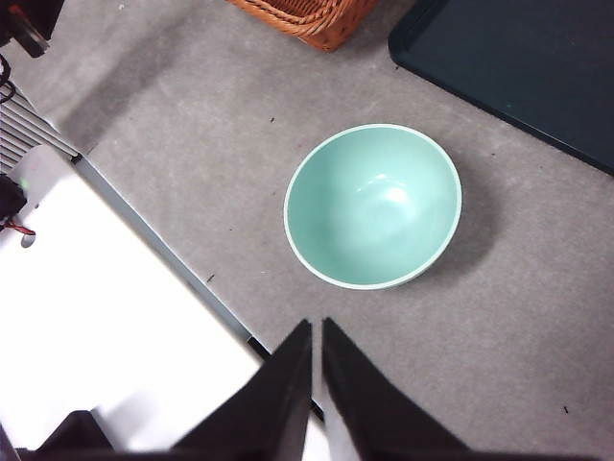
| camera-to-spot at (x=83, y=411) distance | 36.0 centimetres |
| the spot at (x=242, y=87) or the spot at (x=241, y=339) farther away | the spot at (x=242, y=87) |
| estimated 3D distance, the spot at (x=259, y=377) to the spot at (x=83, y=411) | 34.7 centimetres |
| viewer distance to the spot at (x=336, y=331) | 11.1 centimetres |
